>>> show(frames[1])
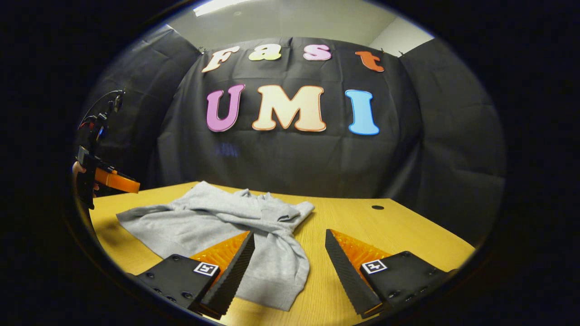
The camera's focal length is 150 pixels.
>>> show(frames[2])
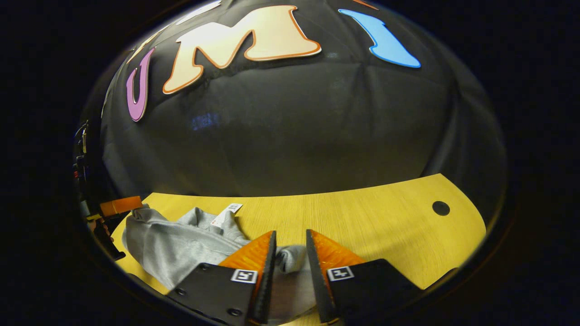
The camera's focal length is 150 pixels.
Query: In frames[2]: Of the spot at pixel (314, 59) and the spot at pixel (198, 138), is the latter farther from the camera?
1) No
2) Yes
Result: 2) Yes
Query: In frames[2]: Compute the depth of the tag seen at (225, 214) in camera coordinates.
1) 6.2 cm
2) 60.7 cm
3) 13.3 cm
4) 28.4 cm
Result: 4) 28.4 cm
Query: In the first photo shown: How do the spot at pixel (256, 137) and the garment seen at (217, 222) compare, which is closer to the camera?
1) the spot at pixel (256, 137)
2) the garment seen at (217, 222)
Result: 2) the garment seen at (217, 222)
